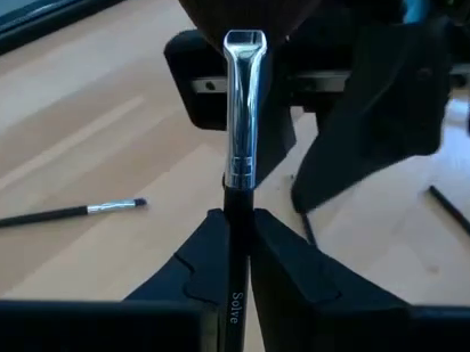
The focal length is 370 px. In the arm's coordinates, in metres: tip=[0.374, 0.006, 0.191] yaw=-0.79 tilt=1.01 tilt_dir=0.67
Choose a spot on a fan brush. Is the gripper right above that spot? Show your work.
Fan brush: at (240, 101)
Spot straight below the gripper: (226, 226)
Gap right in the picture ≈ -0.004 m
Gap up in the picture ≈ 0.016 m
Picture right, in the arm's axes = (cos(yaw), sin(yaw)) = (cos(-0.79), sin(-0.79)) = (0.704, -0.710)
Picture up, in the arm's axes = (-sin(yaw), cos(yaw)) = (0.710, 0.704)
Move = gap right · picture right + gap up · picture up = -0.004 · (0.704, -0.710) + 0.016 · (0.710, 0.704) = (0.009, 0.014) m
Target = tip + move = (0.374, 0.006) + (0.009, 0.014) = (0.383, 0.020) m
Length of the move = √(0.009² + 0.014²) = 0.017 m
Lined up (within 0.02 m)? 0.017 < 0.02, so yes
